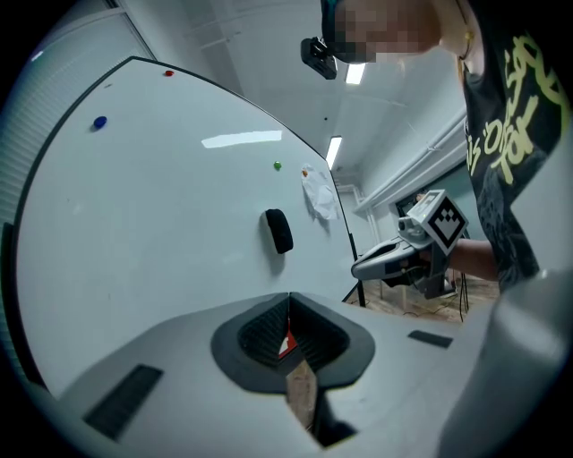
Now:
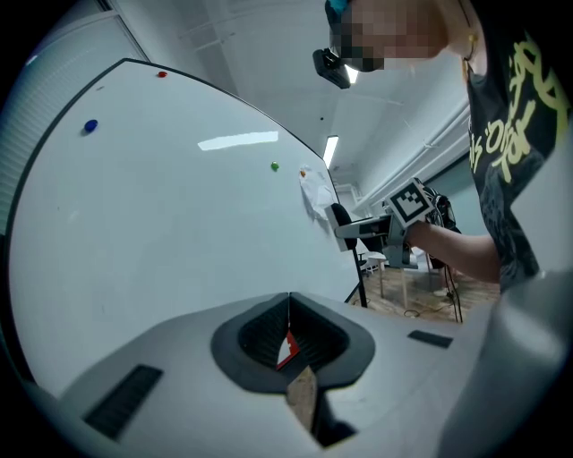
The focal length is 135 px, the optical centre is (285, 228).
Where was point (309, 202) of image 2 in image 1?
[310, 201]
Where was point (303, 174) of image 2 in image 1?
[305, 174]
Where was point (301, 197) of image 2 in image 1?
[302, 196]
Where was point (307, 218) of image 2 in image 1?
[308, 217]
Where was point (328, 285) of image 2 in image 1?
[326, 284]
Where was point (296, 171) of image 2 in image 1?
[299, 170]
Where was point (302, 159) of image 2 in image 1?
[304, 159]
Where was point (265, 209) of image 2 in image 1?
[265, 206]
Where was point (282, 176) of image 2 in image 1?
[284, 175]
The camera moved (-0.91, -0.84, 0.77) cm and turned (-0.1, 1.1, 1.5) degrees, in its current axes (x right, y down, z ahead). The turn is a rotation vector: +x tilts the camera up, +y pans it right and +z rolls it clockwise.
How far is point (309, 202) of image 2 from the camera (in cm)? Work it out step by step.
Same point in image 1: (310, 201)
Lens distortion: small
Without the rotation = (310, 201) rotated by (0.1, -1.1, -1.5) degrees = (307, 200)
Shift in x = 307 - 309 = -2 px, too small to triangulate
Estimated depth ≈ 51.0 cm
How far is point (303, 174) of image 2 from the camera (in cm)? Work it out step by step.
Same point in image 1: (305, 174)
Lens distortion: small
Without the rotation = (305, 174) rotated by (0.1, -1.1, -1.5) degrees = (301, 173)
Shift in x = 301 - 303 = -2 px, too small to triangulate
Estimated depth ≈ 57.6 cm
